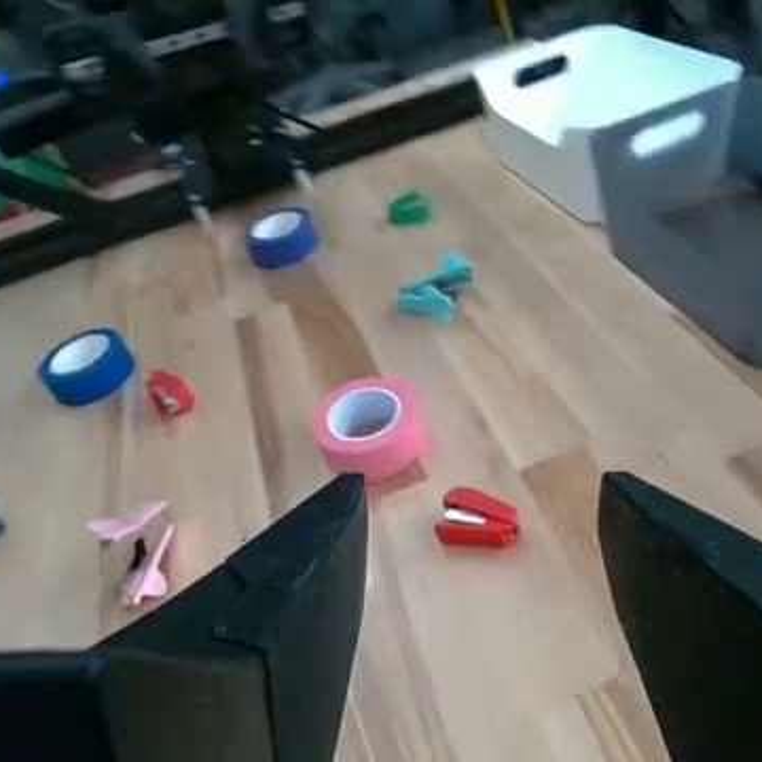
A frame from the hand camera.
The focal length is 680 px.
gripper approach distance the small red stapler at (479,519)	186 mm
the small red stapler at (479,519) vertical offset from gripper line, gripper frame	Down by 120 mm
